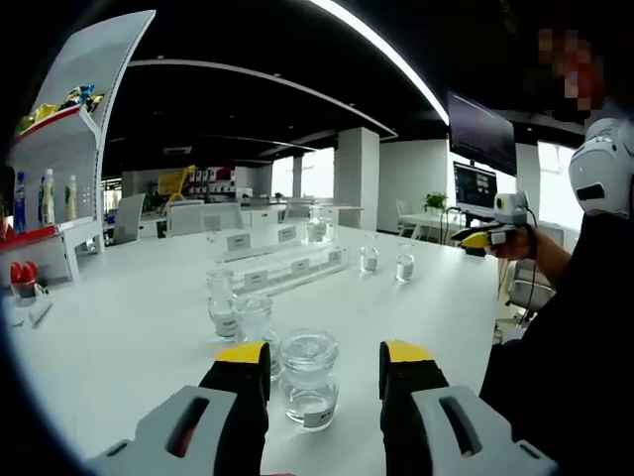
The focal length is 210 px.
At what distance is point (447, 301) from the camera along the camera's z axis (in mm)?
349

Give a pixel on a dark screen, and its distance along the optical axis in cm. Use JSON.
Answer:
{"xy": [481, 134], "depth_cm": 73.3}

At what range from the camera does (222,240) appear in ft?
1.20

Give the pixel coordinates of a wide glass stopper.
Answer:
(308,380)

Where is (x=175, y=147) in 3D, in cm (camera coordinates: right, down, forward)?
(-428.6, -271.0, 450.5)

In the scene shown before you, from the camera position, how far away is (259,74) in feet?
6.86

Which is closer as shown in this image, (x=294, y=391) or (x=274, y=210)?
(x=294, y=391)

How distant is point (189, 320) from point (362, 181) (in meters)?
4.41

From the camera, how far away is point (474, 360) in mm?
186

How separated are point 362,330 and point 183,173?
2663mm

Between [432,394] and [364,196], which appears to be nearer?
[432,394]

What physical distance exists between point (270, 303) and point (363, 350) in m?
0.14

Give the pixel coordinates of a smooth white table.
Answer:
(129,327)

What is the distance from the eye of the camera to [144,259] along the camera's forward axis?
1.670 ft

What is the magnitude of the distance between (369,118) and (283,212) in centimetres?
273.8

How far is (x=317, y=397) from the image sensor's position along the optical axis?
11.8 cm

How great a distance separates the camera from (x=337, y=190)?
479.7 cm

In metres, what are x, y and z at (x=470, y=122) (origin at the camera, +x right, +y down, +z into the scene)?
(0.719, -0.580, 0.715)

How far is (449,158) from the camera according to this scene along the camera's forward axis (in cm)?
399.5

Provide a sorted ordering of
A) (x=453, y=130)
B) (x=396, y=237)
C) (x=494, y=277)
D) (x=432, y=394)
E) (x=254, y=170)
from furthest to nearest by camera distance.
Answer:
1. (x=254, y=170)
2. (x=396, y=237)
3. (x=453, y=130)
4. (x=494, y=277)
5. (x=432, y=394)
